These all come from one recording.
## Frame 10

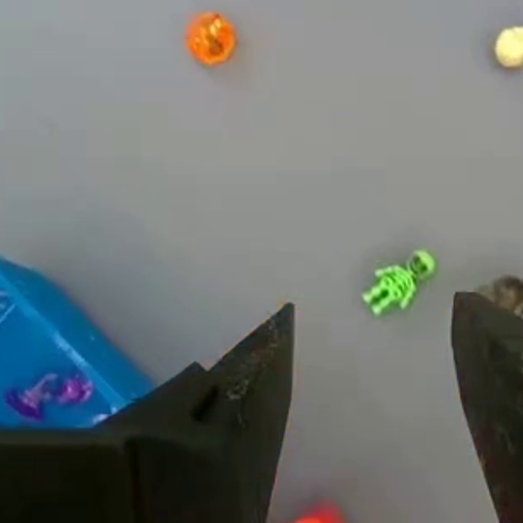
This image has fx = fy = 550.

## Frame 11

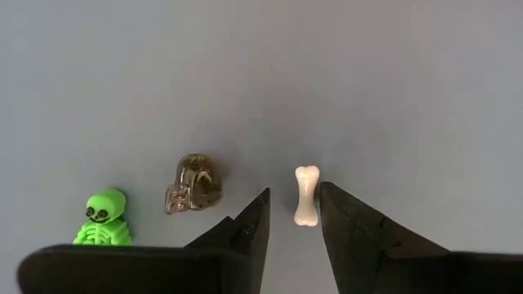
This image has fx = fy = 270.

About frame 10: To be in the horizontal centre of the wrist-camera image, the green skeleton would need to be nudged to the left.
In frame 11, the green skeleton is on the left.
